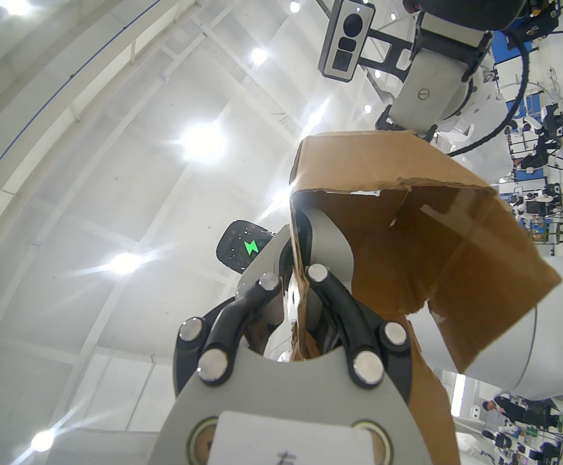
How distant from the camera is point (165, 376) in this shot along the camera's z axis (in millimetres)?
3864

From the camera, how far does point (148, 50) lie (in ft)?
10.751

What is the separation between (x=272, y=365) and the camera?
0.058 meters

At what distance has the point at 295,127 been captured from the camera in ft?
14.786

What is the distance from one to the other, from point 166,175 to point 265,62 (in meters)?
2.995

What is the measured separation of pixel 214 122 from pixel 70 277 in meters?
3.639

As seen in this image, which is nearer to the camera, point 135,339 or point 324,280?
point 324,280

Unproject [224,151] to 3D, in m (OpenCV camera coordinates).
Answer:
(-1.278, -1.312, 3.955)

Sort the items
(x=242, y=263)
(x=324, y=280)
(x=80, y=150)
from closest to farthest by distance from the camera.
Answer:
1. (x=324, y=280)
2. (x=242, y=263)
3. (x=80, y=150)

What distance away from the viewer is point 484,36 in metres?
0.121

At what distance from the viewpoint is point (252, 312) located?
0.252ft

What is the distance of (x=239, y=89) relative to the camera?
396.5 centimetres

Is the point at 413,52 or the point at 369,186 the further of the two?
the point at 413,52

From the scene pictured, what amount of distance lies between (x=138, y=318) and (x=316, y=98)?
5782mm

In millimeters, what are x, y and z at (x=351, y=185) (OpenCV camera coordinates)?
(24, -14, 86)

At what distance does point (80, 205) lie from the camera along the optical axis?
3.075 m

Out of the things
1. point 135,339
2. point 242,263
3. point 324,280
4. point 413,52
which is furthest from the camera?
point 135,339

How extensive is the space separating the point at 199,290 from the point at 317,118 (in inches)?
175.49

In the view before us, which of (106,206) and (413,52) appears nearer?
(413,52)

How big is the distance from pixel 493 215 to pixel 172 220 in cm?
424.9

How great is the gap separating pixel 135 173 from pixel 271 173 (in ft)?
8.035

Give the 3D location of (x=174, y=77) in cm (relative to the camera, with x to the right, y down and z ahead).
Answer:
(-209.4, -251.0, 350.8)

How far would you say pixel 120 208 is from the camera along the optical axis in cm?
333.5
